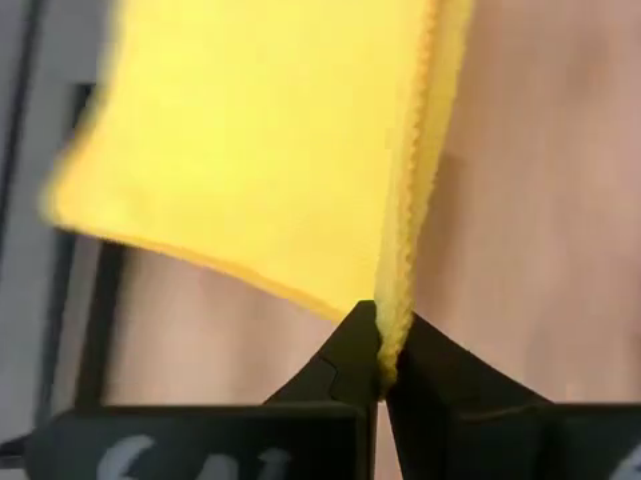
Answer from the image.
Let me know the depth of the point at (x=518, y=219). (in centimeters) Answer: Roughly 23.0 centimeters.
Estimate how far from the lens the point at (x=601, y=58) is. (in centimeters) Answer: Roughly 22.0 centimeters.
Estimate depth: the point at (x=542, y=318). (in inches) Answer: Roughly 8.8 inches.
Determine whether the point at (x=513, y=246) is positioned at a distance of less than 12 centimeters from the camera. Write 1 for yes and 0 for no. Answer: 0
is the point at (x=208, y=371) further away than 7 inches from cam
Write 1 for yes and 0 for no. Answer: 1
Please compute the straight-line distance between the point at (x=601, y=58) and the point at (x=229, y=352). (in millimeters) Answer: Roughly 275 millimeters.
